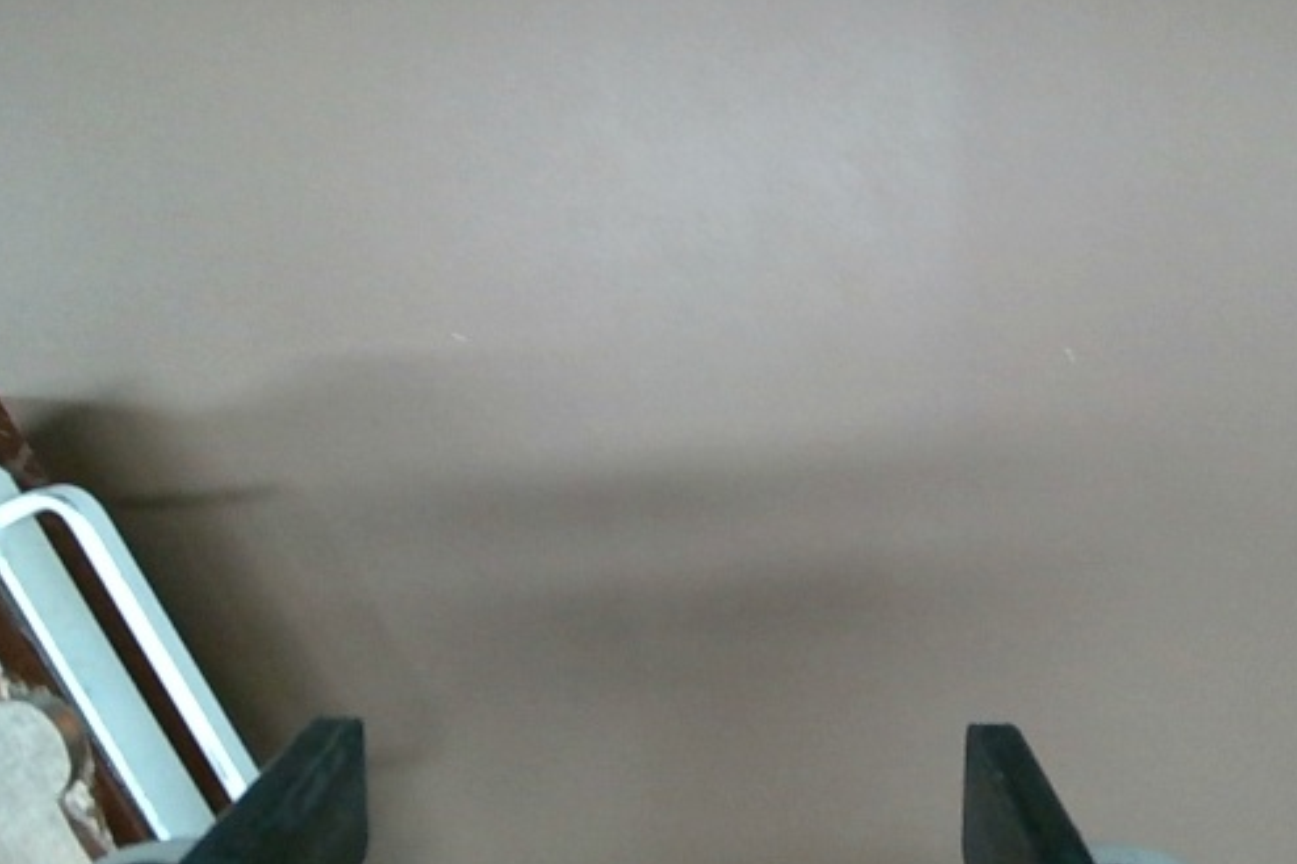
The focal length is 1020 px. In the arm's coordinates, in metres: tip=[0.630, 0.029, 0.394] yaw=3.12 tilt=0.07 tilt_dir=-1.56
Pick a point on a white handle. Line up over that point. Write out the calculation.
White handle: at (101, 649)
Where the gripper would land: (707, 385)
Gap right in the picture ≈ -0.248 m
Gap up in the picture ≈ -0.090 m
Picture right, in the arm's axes = (cos(yaw), sin(yaw)) = (cos(3.12), sin(3.12)) = (-1.000, 0.022)
Picture up, in the arm's axes = (-sin(yaw), cos(yaw)) = (-0.022, -1.000)
Move = gap right · picture right + gap up · picture up = -0.248 · (-1.000, 0.022) + (-0.090) · (-0.022, -1.000) = (0.250, 0.085) m
Target = tip + move = (0.630, 0.029) + (0.250, 0.085) = (0.880, 0.114) m
Distance to move = √(0.250² + 0.085²) = 0.264 m
Lined up already (within 0.02 m)? 0.264 ≥ 0.02, so no
